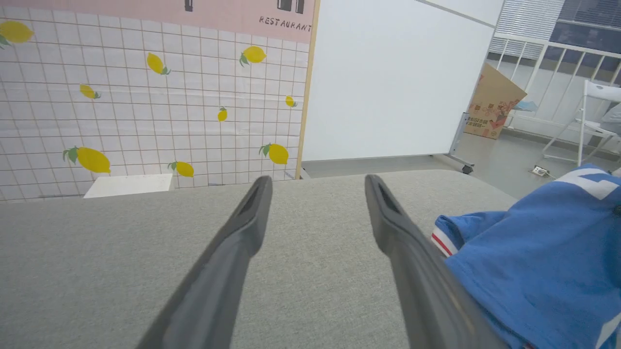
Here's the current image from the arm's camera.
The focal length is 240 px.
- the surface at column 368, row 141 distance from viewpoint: 120.8 centimeters
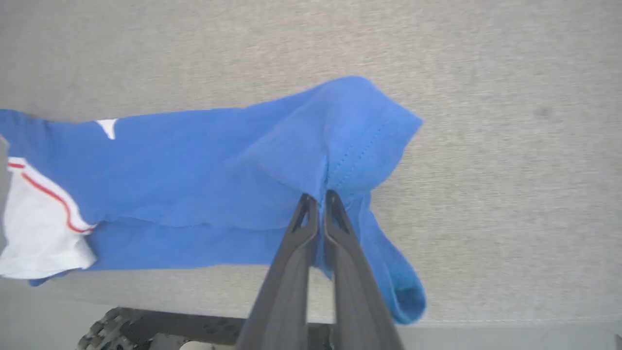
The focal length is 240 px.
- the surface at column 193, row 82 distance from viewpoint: 21.6 centimeters
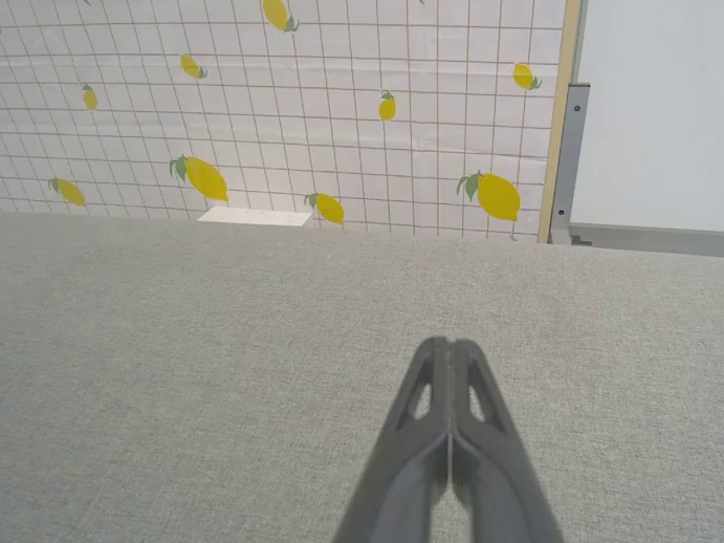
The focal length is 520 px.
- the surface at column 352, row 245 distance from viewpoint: 44.0 centimeters
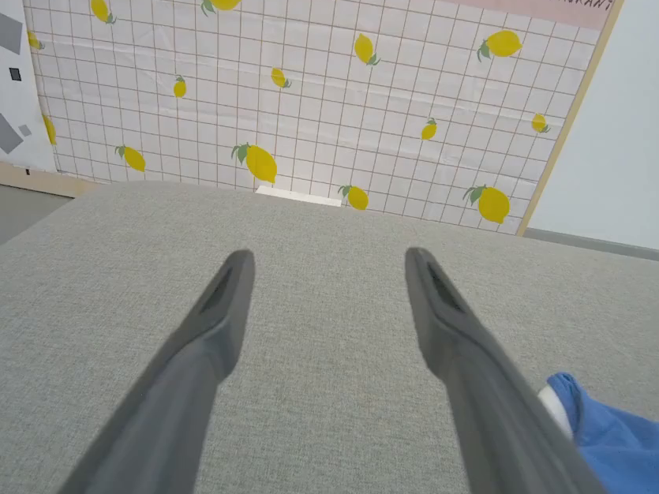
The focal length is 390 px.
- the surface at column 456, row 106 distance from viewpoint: 79.8 centimeters
